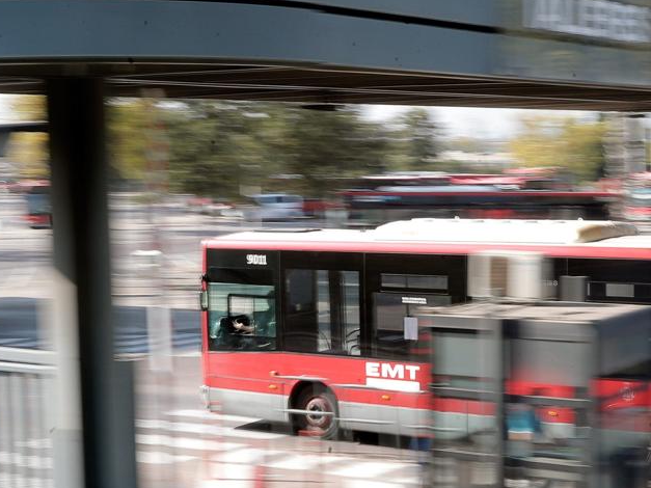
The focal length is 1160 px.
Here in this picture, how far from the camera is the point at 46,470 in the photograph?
677cm

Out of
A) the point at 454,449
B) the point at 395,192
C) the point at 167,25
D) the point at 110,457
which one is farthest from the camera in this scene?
the point at 395,192

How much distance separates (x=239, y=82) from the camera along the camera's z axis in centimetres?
768

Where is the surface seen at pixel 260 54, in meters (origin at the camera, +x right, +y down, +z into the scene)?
(-0.34, -0.98, 5.98)

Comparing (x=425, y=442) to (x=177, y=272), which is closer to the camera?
(x=425, y=442)

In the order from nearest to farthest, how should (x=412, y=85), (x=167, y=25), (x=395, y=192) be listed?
1. (x=167, y=25)
2. (x=412, y=85)
3. (x=395, y=192)

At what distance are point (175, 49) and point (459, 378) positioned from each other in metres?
6.70

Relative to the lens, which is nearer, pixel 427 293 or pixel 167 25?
pixel 167 25

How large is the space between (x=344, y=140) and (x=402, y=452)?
15.7m

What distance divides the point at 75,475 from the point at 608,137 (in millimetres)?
57288

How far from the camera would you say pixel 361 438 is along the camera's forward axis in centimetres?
1614

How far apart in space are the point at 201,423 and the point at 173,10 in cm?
1269

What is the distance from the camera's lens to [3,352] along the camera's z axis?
7.29 m

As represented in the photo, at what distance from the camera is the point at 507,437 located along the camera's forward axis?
1113 cm

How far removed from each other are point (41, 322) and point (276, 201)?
30.0 metres

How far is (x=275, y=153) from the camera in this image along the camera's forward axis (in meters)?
28.9

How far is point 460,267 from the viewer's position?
48.3 feet

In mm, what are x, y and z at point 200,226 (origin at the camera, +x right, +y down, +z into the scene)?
(-5802, -795, 53875)

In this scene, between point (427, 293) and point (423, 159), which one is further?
point (423, 159)

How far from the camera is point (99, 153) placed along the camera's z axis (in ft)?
21.8

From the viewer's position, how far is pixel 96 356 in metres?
6.68

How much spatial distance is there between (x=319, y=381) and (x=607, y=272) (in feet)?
13.8

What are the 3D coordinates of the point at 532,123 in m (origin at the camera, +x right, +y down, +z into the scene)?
(11.62, -6.80, 65.59)
